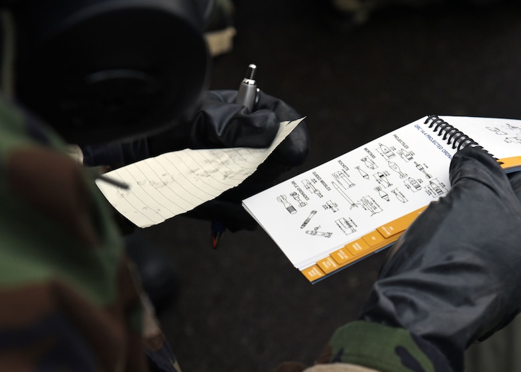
Okay, the spot at pixel [33, 301] versus the black spiral binding wire: which one's closer to the camera?
Answer:
The spot at pixel [33, 301]
Could you tell me how far apart the handwritten note paper located at [182, 179] and the black spiral binding wire located at [453, 134] really are? A rough figure will do.
Answer:
Roughly 8 in
If I'm looking through this camera, how far away is the pen located at [246, 102]? A rough figure will do.
Answer:
Roughly 25 in
ok so the spot at pixel [200, 125] and the spot at pixel [479, 286], which one is further away from the camera in this shot
Answer:
The spot at pixel [200, 125]
